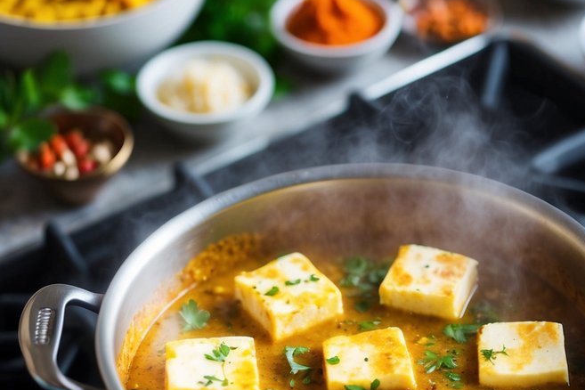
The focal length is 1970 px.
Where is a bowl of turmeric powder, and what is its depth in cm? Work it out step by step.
Position in the image: (336, 24)
Opposite edges: (271, 25), (402, 21)
Span in pixels = √((402 - 271)² + (25 - 21)²) = 131 px
Physical span ≈ 8.4 cm
Depth = focal length × physical span / span in pixels = 1970 × 8.4 / 131 = 126.3 cm
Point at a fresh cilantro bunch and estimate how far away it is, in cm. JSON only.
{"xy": [239, 4], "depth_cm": 127.1}
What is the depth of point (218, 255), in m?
1.02
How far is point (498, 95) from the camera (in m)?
1.24
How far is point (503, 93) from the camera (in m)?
1.24
